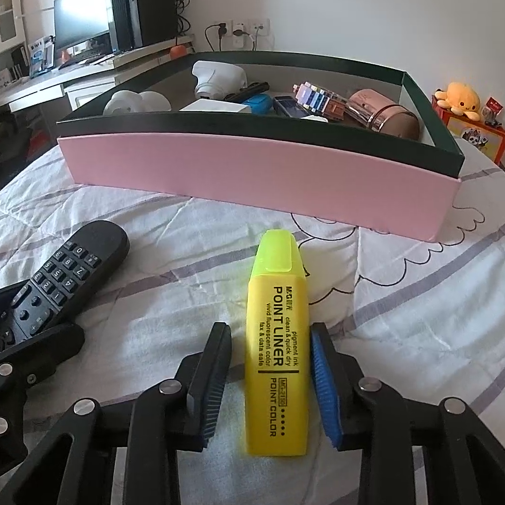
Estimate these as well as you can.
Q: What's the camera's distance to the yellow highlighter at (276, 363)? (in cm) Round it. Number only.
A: 10
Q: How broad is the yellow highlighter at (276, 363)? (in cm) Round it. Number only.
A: 2
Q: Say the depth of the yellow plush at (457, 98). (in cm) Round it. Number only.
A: 76
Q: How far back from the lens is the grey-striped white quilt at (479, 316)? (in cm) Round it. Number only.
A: 12
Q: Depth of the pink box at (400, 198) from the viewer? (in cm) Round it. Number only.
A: 14
